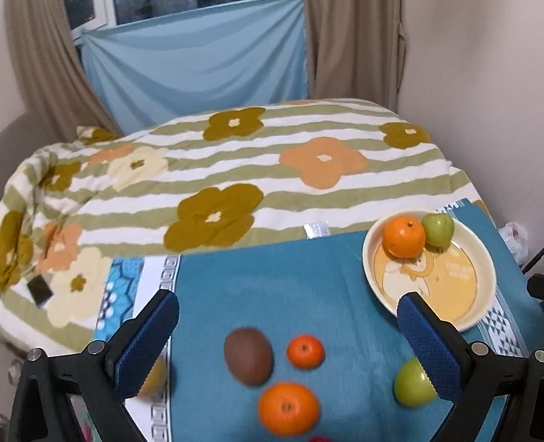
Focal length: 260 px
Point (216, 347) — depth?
around 0.275 meters
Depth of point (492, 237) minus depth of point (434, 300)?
around 0.047 meters
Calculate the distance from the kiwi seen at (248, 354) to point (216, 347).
around 0.059 meters
